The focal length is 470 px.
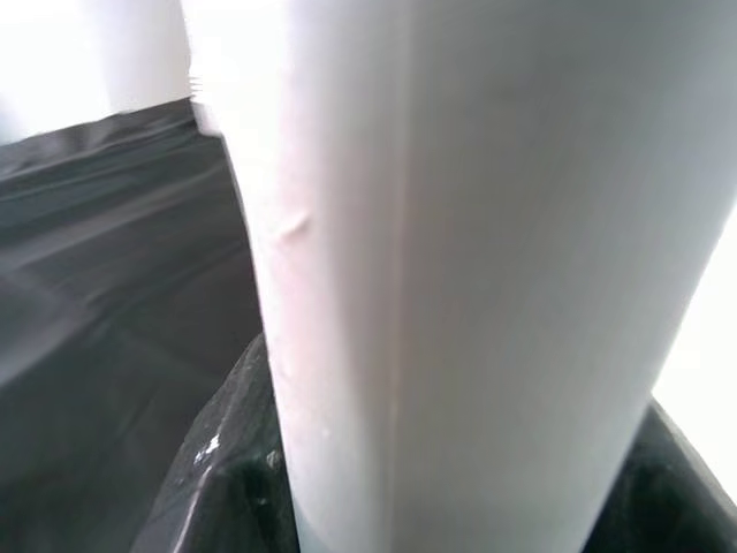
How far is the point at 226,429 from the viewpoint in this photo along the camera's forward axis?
62mm

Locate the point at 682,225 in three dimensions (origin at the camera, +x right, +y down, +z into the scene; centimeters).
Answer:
(3.6, -0.5, 5.4)

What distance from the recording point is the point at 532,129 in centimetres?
4.6

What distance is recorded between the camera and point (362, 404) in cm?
5.8

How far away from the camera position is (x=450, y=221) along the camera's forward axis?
1.94 inches

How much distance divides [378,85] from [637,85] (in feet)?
0.083

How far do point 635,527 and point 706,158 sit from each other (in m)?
0.048

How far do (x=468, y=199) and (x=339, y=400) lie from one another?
3.0 cm

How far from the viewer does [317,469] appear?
0.061 meters

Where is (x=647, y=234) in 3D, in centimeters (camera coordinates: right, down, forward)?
(3.1, -0.4, 5.3)

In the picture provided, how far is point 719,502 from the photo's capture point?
5.6 cm

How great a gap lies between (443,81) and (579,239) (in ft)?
0.074

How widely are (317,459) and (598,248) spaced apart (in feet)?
0.141

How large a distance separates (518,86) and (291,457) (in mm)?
52

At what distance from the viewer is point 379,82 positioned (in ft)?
0.149

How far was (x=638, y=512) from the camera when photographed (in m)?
0.062

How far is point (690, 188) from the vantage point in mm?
52

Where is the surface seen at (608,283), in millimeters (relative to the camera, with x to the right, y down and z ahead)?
(28, 2, 54)
